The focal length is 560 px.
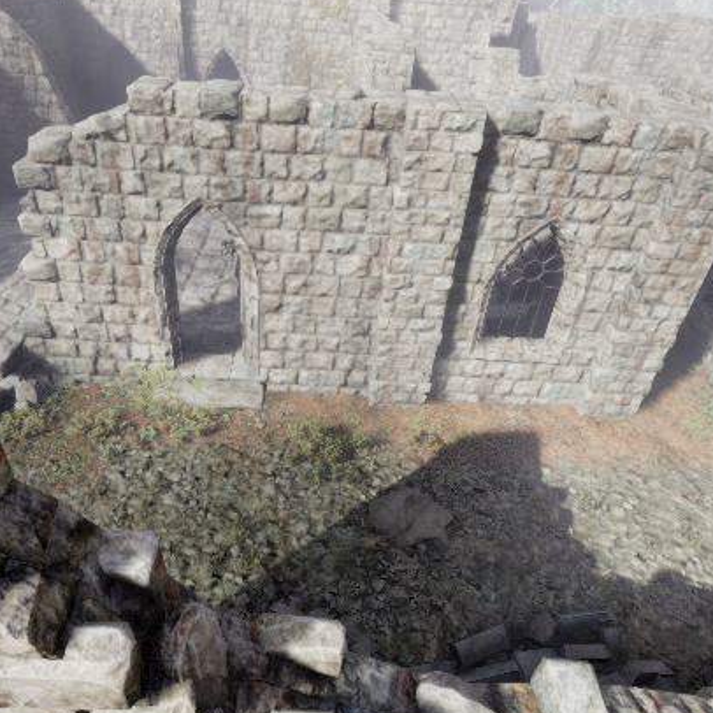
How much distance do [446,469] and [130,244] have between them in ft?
25.4

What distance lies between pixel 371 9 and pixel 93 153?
67.5 feet

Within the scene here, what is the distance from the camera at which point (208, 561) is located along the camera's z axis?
29.1ft

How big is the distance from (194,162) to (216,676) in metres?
9.08

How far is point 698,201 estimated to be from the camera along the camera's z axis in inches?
413

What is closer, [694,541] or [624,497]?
[694,541]

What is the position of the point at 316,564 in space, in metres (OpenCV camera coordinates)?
(-0.68, 3.47, 9.23)

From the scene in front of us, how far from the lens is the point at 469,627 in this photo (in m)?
8.54

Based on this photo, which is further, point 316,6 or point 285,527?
point 316,6

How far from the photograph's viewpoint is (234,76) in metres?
35.8

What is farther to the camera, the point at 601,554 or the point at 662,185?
the point at 662,185

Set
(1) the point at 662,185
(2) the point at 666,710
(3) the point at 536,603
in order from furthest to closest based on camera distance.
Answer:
(1) the point at 662,185 → (3) the point at 536,603 → (2) the point at 666,710

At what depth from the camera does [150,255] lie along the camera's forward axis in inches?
436

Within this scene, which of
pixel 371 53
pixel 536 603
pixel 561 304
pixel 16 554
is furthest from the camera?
pixel 371 53

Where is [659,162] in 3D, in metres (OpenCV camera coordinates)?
(5.42, -3.47, 10.43)

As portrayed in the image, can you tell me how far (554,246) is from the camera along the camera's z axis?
16.0 m

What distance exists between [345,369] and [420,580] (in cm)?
518

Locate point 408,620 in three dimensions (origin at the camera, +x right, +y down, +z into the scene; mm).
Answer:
(774, 4056, 8535)

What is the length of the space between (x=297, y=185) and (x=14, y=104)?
14161mm

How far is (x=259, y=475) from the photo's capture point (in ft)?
35.2

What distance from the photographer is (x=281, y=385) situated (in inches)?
514

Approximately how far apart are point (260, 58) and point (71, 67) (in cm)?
883

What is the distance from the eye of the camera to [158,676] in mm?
2815
